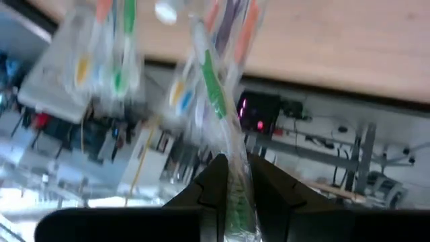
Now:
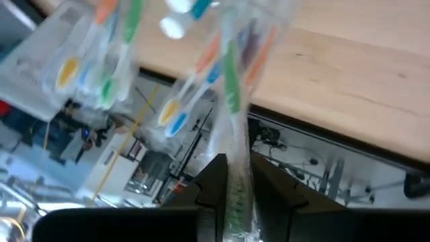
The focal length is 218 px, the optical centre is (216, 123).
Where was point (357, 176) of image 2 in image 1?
[392, 137]
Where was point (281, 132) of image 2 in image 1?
[303, 103]
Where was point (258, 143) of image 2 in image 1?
[281, 118]
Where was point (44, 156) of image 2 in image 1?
[84, 158]
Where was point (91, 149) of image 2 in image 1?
[123, 146]
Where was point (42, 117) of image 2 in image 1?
[73, 119]
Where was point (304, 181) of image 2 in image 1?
[334, 151]
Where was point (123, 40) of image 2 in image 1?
[125, 32]
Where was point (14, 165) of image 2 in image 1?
[60, 169]
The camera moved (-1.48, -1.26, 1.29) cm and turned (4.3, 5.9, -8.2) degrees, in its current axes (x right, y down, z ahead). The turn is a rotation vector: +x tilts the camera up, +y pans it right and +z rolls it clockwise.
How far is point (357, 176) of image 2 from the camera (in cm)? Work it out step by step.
Match in image 1: (392, 137)
Lens distortion: small
Without the rotation = (392, 137) rotated by (-4.3, -5.9, 8.2) degrees = (355, 174)
Shift in x = 355 - 357 = -2 px, too small to triangulate
Depth ≈ 263.2 cm
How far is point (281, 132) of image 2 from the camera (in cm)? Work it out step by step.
Match in image 1: (303, 103)
Lens distortion: small
Without the rotation = (303, 103) rotated by (-4.3, -5.9, 8.2) degrees = (279, 130)
Shift in x = 279 - 281 = -2 px, too small to triangulate
Depth ≈ 251.2 cm
